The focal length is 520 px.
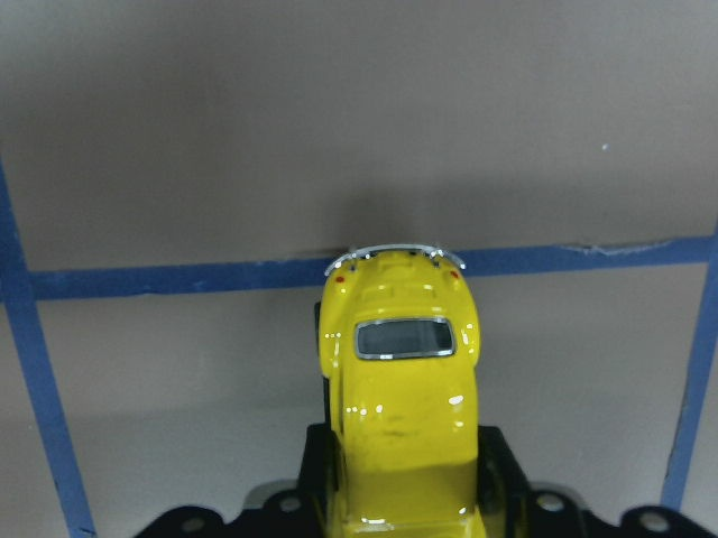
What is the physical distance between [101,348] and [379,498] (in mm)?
110

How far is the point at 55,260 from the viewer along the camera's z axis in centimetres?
16.8

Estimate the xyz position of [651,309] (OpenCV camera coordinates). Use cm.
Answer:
(10.8, 1.6, 19.5)

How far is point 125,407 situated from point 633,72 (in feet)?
0.681

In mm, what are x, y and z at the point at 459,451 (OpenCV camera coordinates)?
(24, 47, 133)

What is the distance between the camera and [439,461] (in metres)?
0.132

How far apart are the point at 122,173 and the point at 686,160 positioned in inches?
7.32

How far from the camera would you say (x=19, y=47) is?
14.8 cm

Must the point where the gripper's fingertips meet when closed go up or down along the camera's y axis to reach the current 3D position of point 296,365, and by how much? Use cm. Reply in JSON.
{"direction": "up", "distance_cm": 2.3}

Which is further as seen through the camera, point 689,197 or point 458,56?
point 689,197

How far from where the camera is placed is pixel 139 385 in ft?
0.608

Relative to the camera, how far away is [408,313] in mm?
139

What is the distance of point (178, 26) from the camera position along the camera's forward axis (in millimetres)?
149

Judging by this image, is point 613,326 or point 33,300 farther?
point 613,326

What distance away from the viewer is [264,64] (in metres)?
0.154

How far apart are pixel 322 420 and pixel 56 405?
0.095 meters

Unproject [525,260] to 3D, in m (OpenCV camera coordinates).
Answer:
(0.057, -0.003, 0.183)

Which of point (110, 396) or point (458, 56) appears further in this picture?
point (110, 396)

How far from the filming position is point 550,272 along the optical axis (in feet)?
0.608

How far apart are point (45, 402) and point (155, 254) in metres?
0.070

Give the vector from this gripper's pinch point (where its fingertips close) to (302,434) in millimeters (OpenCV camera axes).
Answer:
(-35, 5, 38)

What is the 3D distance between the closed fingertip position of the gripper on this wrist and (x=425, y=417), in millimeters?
35

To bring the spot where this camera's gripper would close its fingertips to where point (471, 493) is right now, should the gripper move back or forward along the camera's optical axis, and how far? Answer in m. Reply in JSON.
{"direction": "back", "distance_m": 0.028}

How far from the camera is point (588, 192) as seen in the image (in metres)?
0.177

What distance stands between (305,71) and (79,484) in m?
0.173
